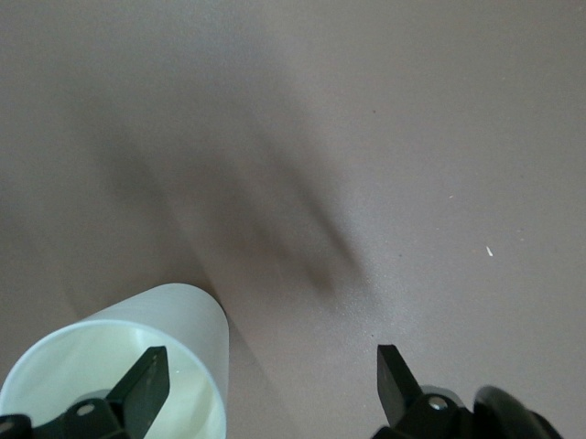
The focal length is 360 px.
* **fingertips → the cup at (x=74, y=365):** 8.2 centimetres
